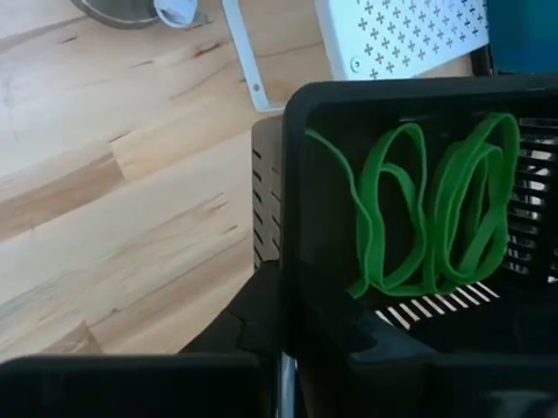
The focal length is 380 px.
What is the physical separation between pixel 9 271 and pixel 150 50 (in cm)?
20.9

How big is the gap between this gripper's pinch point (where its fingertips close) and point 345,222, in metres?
0.053

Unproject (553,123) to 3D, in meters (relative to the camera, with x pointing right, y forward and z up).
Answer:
(0.123, 0.178, 0.038)

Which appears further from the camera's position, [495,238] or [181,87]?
[181,87]

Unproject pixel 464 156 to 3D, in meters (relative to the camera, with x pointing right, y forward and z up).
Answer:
(0.075, 0.158, 0.021)

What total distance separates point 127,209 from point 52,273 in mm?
78

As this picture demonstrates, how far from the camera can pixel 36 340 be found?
29.3 cm

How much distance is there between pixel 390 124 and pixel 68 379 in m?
0.143

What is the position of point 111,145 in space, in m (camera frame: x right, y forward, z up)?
(-0.139, 0.300, 0.052)

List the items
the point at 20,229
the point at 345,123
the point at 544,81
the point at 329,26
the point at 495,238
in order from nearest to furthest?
the point at 544,81 → the point at 345,123 → the point at 495,238 → the point at 329,26 → the point at 20,229

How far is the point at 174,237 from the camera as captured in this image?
343 mm

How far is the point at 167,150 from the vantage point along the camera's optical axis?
0.327m

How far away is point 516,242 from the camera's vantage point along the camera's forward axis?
19.3cm

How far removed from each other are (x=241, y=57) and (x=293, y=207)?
29.8cm

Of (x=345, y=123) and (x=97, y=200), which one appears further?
(x=97, y=200)

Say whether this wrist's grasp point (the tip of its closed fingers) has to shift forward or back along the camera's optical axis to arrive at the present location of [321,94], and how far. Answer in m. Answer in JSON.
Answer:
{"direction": "back", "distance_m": 0.020}

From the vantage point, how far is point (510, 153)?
170 mm

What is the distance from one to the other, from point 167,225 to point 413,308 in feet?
0.765

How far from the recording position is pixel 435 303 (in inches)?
6.86

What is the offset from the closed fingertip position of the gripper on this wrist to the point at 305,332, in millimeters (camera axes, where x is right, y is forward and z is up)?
(4, -29, -6)

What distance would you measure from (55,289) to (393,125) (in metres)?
0.287

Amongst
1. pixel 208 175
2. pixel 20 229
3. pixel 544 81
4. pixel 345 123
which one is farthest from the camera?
pixel 208 175

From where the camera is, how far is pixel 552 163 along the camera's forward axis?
0.182 metres

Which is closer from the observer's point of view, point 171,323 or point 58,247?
point 58,247

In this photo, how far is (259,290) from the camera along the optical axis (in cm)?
8.4

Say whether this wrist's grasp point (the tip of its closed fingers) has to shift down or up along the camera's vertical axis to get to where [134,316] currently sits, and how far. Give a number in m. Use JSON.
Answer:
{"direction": "down", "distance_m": 0.078}

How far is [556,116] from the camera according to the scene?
17.6cm
